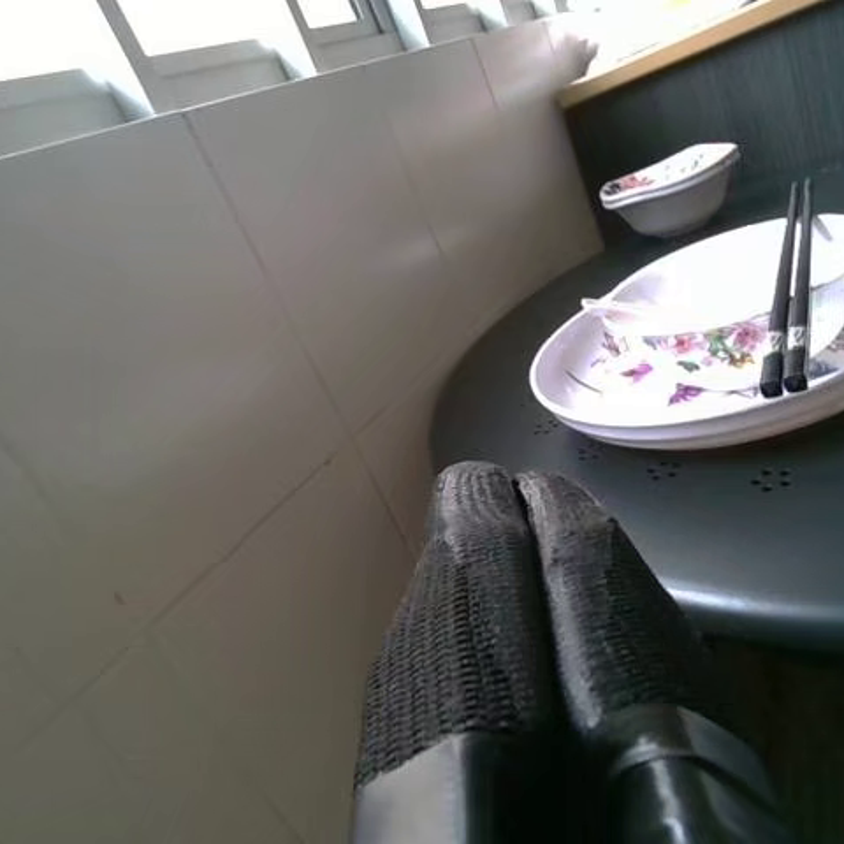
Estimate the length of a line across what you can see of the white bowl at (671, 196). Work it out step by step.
Physical size ≈ 10.3 cm
Edge pixels: (623, 217), (730, 172)
Size in the image = √((730 − 623)² + (217 − 172)²) = 116 px
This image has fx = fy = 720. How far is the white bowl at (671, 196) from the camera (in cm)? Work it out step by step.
Distance from the camera = focal length × physical size / size in the image = 720 × 10.3 / 116 = 63.9 cm
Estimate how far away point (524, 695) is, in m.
0.06
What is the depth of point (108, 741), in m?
0.34
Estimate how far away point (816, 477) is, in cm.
28.2
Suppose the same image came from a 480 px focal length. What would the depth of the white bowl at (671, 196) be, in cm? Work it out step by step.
Distance from the camera = focal length × physical size / size in the image = 480 × 10.3 / 116 = 42.6 cm
